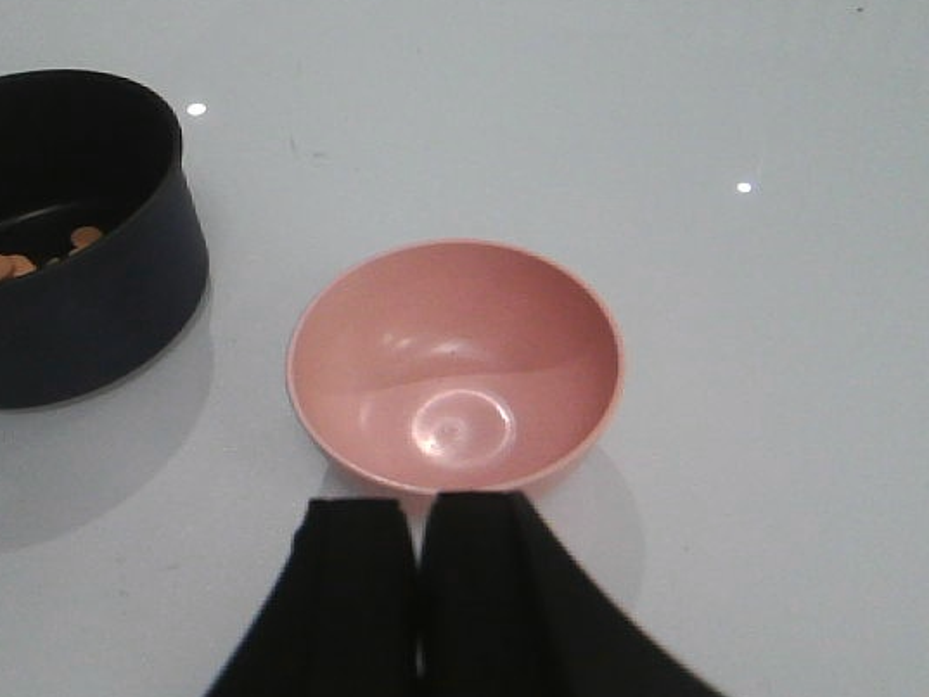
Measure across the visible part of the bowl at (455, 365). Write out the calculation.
True span ≈ 13.8 cm
Opposite edges: (288, 366), (623, 366)
Span in the image = 623 - 288 = 335 px
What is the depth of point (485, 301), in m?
0.40
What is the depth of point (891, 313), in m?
0.42
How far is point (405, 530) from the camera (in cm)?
10.0
